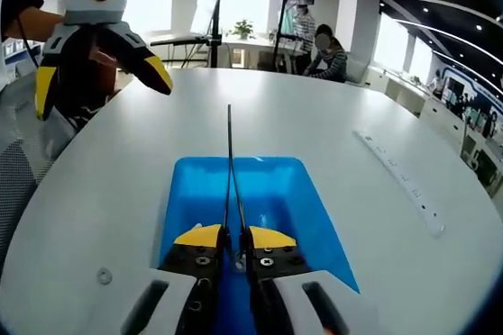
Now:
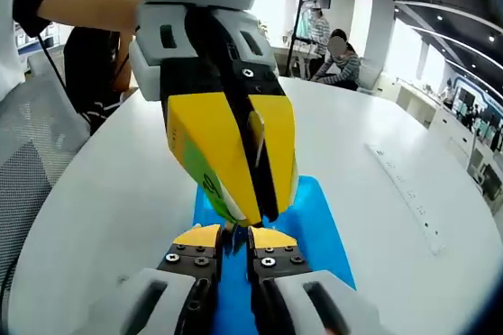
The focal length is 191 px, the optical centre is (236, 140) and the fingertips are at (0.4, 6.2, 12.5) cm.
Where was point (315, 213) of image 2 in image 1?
[304, 200]
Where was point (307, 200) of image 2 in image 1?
[293, 184]
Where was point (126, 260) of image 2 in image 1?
[110, 254]
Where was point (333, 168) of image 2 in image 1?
[322, 155]
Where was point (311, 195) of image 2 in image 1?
[297, 179]
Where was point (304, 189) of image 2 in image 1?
[288, 172]
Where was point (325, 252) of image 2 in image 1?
[318, 241]
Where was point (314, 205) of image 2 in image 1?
[301, 191]
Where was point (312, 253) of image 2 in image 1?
[303, 241]
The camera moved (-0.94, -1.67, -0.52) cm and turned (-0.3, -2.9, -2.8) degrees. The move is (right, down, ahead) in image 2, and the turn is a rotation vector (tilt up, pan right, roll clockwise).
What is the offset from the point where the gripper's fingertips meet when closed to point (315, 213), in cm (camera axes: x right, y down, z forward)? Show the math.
Same point in image 1: (304, 200)
Lens distortion: too large to triangulate
Depth by eye ~ 16.9 cm
Right of the camera ~ 7.9 cm
Down from the camera ~ 7.3 cm
From the fingertips = (right, down, depth) - fingertips = (7.9, 7.3, 16.9) - (0.4, 6.2, 12.5) = (7.5, 1.1, 4.4) cm
If I closed now, would that point be between the fingertips? no
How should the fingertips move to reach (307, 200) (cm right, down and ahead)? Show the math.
Same point in image 1: (293, 184)
Lens distortion: too large to triangulate
Depth by eye ~ 18.9 cm
Right of the camera ~ 7.7 cm
Down from the camera ~ 6.4 cm
From the fingertips = (right, down, depth) - fingertips = (7.7, 6.4, 18.9) - (0.4, 6.2, 12.5) = (7.3, 0.2, 6.4) cm
If I closed now, would that point be between the fingertips? no
